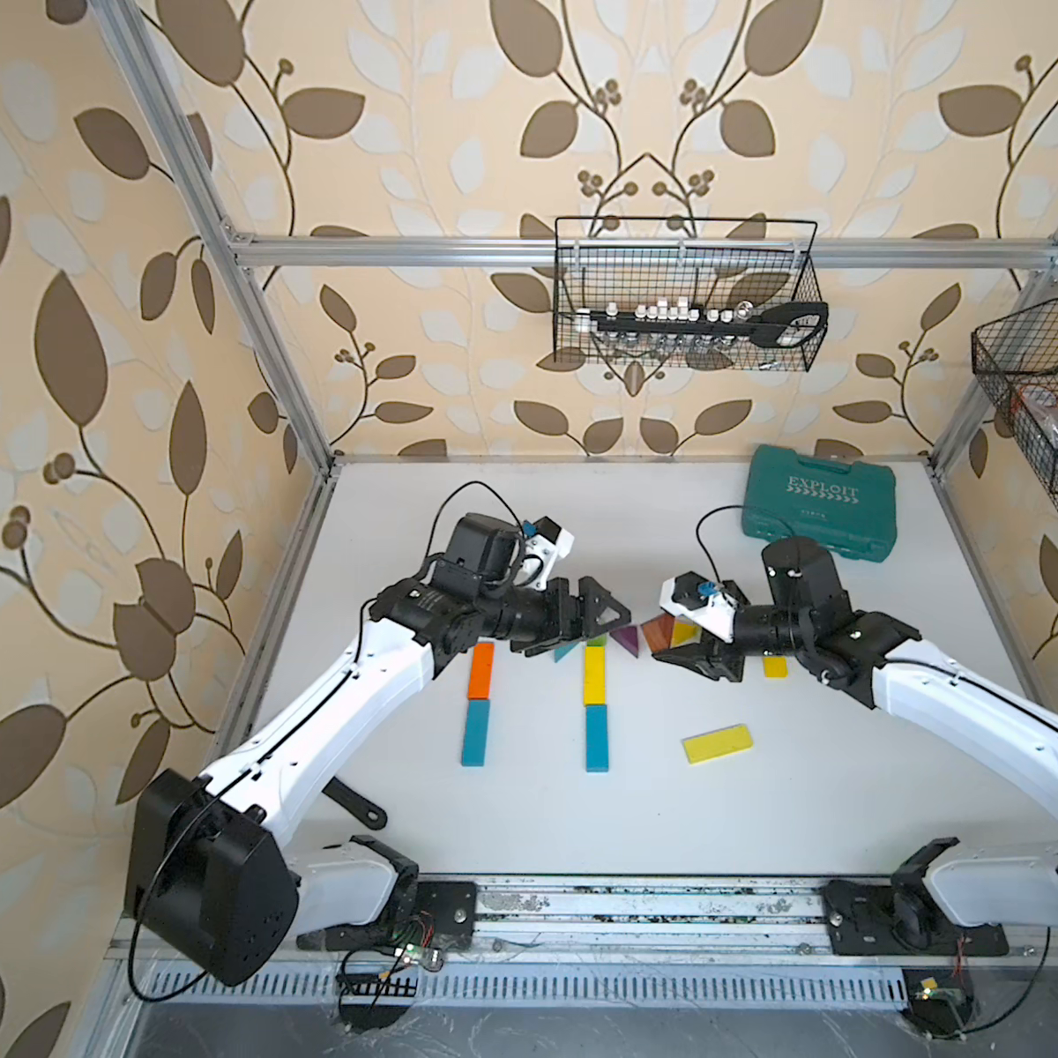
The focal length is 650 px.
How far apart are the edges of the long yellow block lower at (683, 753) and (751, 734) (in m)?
0.10
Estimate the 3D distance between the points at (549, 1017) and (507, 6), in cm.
111.7
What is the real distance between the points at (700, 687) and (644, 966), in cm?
31.3
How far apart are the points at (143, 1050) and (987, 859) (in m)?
0.88
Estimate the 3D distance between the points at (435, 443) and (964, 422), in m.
0.98
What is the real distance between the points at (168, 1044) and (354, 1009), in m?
0.20
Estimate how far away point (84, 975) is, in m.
0.72
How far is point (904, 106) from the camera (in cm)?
80.2
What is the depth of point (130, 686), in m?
0.77
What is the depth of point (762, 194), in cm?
88.3
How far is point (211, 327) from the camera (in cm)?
93.3
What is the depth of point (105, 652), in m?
0.73
